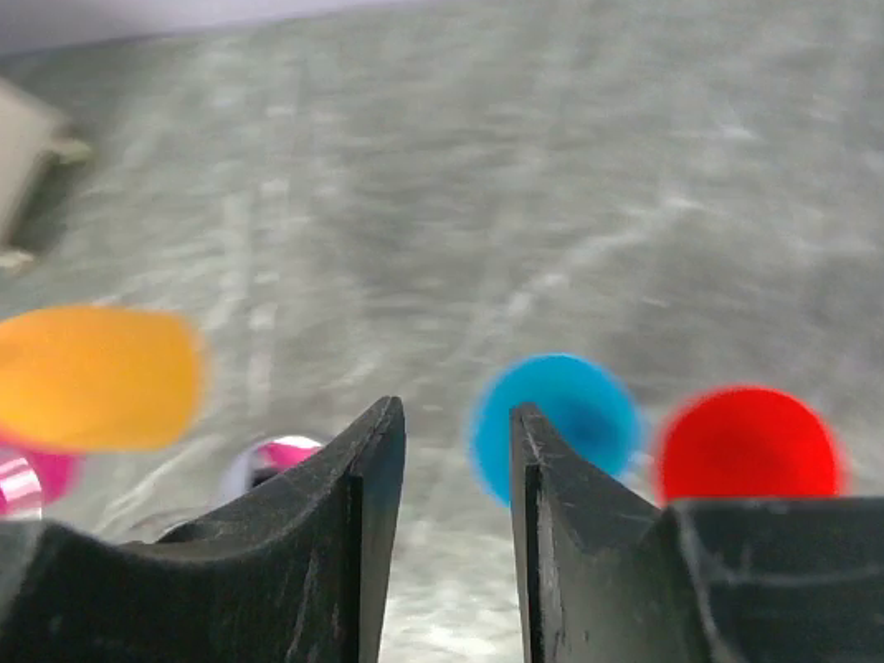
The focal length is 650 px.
[request] Would the gripper have to move left or right to meet the red cup @ [746, 442]? Answer in a sentence.
[reply] To grasp the red cup @ [746, 442], the jaws have to slide right.
[request] Measured only along the gripper's pointing direction, how far away from the fingertips is the red cup @ [746, 442]? Answer in a sentence.
[reply] Along the gripper's pointing direction, the red cup @ [746, 442] lies ahead of the fingertips by 8.2 centimetres.
[request] gap between jaw tips and the blue cup @ [577, 394]? Reply in plain English.
[reply] Straight-line range from the fingertips to the blue cup @ [577, 394]: 18.7 centimetres.
